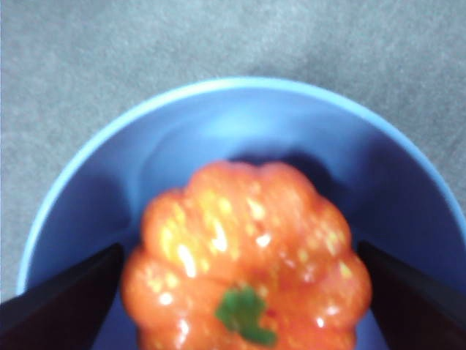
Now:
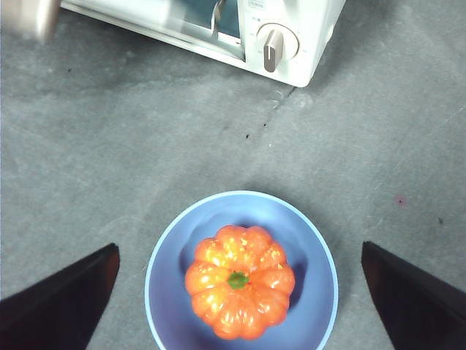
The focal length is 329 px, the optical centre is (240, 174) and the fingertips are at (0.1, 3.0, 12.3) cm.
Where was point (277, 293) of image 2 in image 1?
[336, 338]
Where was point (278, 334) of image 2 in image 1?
out of view
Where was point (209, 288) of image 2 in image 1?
[174, 327]
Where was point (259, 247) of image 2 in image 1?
[294, 223]
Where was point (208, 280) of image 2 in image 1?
[171, 306]
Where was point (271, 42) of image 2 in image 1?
out of view
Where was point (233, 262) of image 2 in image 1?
[229, 263]
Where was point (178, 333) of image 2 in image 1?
out of view
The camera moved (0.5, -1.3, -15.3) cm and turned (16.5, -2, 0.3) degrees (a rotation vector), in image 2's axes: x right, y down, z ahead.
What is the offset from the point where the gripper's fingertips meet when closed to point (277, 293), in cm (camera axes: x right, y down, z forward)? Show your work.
Same point in image 1: (336, 338)
Lens distortion: small
Without the rotation = (336, 338) rotated by (-16.5, 2, -0.3) degrees = (373, 483)
Parallax in y = 483 - 293 = 190 px
Pixels from centre = 483 - 174 = 309 px
Depth = (focal length * move down - pixels from centre * move ahead) / parallax = (329 * (-1.3) - 309 * (-15.3)) / 190 = (-427.7 - (-4727.7)) / 190 = 4300 / 190 = 22.6 cm
Right of the camera = (x - centre x) * depth / focal length = (277 - 240) * 22.6 / 329 = 2.5 cm
Down from the camera = (y - centre y) * depth / focal length = (293 - 174) * 22.6 / 329 = 8.2 cm
Offset = (right, down, depth) - fingertips = (2.5, 8.2, 22.6) - (0.1, 3.0, 12.3) = (2.4, 5.2, 10.3) cm
Is that point where the fingertips would close? no
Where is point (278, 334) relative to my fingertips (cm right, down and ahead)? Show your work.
Same point in image 1: out of view, so can't triangulate
Depth ~ 25.4 cm
Right of the camera = (x - centre x) * depth / focal length = (278 - 240) * 25.4 / 329 = 2.9 cm
Down from the camera = (y - centre y) * depth / focal length = (334 - 174) * 25.4 / 329 = 12.4 cm
Offset = (right, down, depth) - fingertips = (2.9, 12.4, 25.4) - (0.1, 3.0, 12.3) = (2.8, 9.4, 13.1) cm
Is that point where the fingertips would close? no
